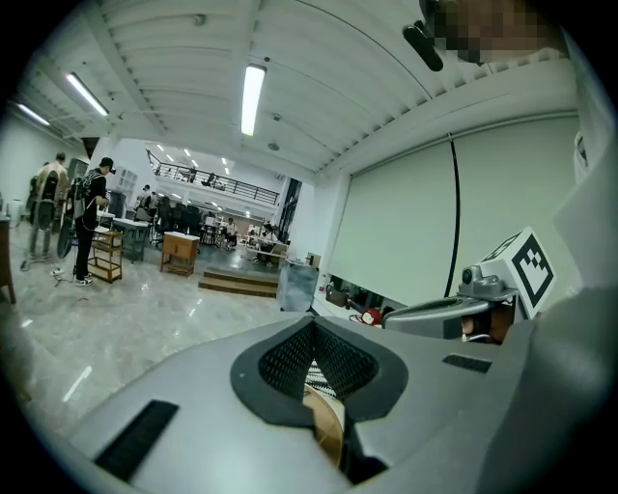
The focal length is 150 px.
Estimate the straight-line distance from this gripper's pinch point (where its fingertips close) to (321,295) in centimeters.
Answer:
225.2

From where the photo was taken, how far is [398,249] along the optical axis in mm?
1437

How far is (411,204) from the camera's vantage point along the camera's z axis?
53.83 inches

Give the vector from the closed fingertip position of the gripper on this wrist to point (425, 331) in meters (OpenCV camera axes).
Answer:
(0.101, 0.029, -0.004)

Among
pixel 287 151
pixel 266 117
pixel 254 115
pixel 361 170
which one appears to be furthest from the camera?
pixel 287 151

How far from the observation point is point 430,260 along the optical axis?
3.664 feet

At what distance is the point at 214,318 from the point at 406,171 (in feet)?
9.430

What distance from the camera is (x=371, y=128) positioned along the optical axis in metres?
1.578

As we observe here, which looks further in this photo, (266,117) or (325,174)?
(325,174)

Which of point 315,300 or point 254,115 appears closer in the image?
point 254,115

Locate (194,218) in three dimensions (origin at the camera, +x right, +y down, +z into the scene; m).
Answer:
(-2.560, -0.600, 2.710)

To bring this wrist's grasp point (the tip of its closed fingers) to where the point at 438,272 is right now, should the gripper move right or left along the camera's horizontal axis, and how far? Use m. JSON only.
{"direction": "right", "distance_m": 1.114}

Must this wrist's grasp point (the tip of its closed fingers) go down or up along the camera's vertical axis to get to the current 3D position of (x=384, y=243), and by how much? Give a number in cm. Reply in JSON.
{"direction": "up", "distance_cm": 7.7}

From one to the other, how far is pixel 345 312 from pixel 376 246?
929 mm

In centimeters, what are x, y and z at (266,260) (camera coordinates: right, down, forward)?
(-122.2, 43.3, 399.5)

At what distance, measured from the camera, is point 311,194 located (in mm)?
3427

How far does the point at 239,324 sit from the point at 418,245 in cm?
211.9

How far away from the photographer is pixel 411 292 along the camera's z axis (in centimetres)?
120.8

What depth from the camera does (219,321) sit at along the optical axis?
55.63 inches

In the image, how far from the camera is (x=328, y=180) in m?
2.779

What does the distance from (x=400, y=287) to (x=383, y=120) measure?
1989 millimetres

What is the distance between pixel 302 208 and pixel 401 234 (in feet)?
8.927

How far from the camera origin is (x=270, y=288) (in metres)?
2.743

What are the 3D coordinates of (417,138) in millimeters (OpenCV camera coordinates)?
(1193, -1199, 1191)

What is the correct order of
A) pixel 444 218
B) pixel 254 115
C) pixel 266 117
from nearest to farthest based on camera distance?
pixel 444 218 → pixel 254 115 → pixel 266 117

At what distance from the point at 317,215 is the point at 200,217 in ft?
8.610
